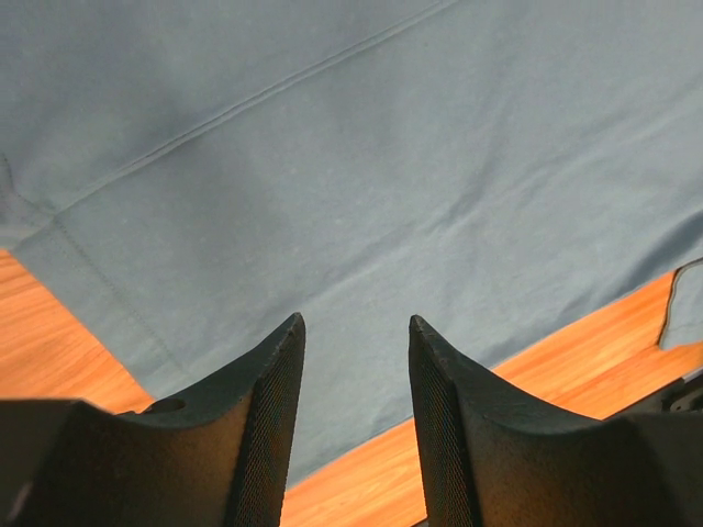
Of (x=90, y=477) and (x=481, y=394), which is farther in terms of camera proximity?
(x=481, y=394)

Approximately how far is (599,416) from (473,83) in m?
0.35

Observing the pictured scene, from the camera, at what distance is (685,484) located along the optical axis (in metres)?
0.03

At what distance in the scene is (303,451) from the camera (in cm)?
30.5

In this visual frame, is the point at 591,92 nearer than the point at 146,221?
No

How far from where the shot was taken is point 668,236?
317mm

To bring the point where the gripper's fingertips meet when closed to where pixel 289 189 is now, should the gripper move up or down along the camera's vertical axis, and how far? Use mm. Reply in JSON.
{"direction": "up", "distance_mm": 59}

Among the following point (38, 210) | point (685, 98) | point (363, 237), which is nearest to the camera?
point (38, 210)

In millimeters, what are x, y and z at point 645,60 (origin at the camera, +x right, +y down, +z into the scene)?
(165, -119, 244)

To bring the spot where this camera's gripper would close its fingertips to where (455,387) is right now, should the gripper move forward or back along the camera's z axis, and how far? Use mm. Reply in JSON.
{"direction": "back", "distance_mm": 63}

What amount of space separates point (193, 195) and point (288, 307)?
0.268 ft

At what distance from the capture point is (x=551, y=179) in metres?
0.26

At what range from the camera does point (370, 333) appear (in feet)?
0.90

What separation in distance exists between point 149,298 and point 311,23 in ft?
0.51

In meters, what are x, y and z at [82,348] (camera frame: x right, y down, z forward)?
(-0.144, 0.043, 0.221)

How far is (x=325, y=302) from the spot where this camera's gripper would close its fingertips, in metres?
0.11

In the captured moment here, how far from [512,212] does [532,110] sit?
6.0 cm

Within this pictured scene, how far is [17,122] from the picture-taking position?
169mm

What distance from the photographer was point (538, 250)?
28.6cm

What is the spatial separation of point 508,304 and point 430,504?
0.22 meters

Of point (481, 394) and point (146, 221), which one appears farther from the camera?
point (146, 221)

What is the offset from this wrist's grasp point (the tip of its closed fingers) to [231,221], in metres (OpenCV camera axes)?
(-0.063, -0.043, 0.066)

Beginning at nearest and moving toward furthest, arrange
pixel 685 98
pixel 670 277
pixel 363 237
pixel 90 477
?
pixel 90 477, pixel 363 237, pixel 685 98, pixel 670 277

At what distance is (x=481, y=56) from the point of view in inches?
8.44

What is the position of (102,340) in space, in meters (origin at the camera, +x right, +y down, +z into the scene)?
(-0.134, 0.039, 0.222)

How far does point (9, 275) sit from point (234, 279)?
0.330 ft

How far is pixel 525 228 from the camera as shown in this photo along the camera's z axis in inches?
10.76
